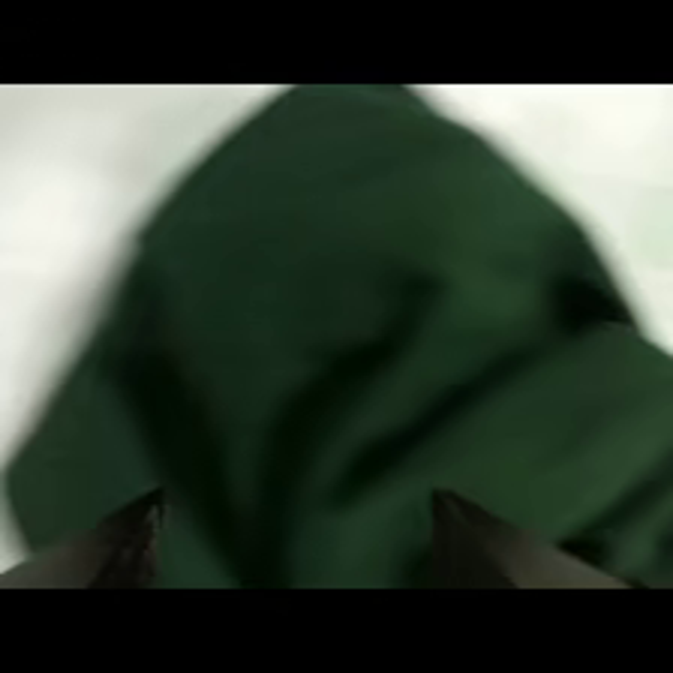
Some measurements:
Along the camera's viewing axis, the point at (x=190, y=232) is 28.0 cm out.
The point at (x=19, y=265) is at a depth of 26.8 cm.
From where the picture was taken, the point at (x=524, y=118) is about 32.3 cm away.
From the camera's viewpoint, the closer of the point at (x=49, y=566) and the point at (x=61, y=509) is the point at (x=49, y=566).
